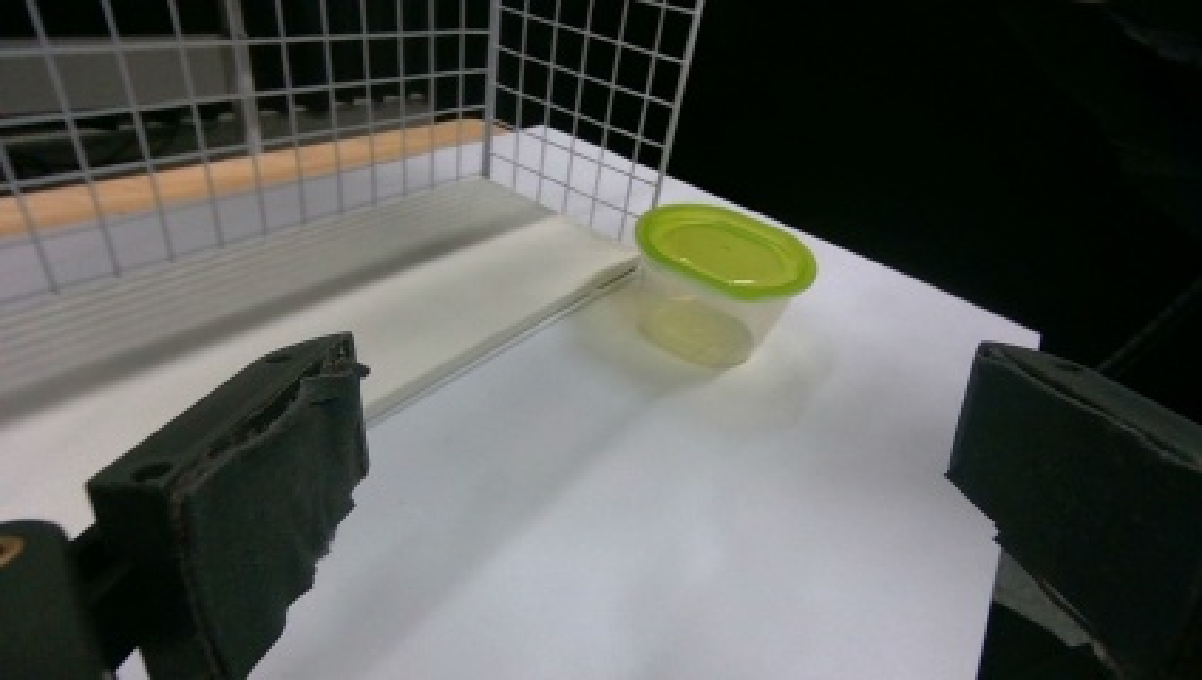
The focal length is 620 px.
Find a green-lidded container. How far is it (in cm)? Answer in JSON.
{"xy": [727, 267], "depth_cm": 33.8}
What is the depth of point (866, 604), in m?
0.244
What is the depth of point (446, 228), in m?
0.408
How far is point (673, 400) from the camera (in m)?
0.327
